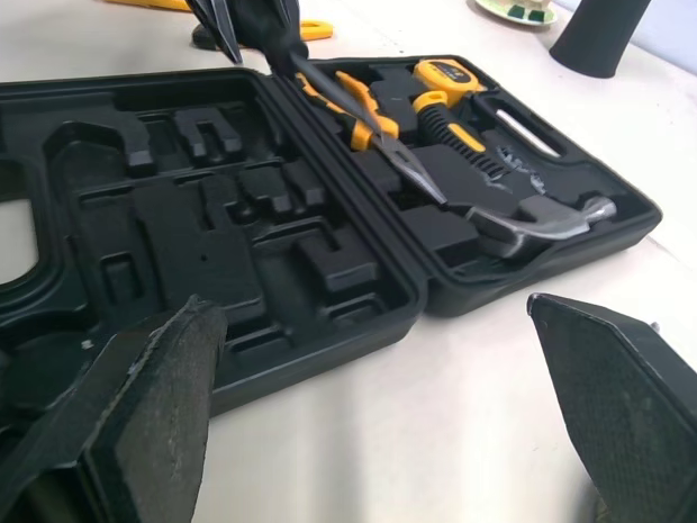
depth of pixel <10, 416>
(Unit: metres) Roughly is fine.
Around 0.14 metres.
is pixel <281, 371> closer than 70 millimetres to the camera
No.
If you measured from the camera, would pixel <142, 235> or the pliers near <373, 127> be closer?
Pixel <142, 235>.
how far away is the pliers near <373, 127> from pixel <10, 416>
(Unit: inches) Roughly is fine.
Around 9 inches.
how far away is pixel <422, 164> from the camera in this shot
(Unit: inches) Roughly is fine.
Around 11 inches.
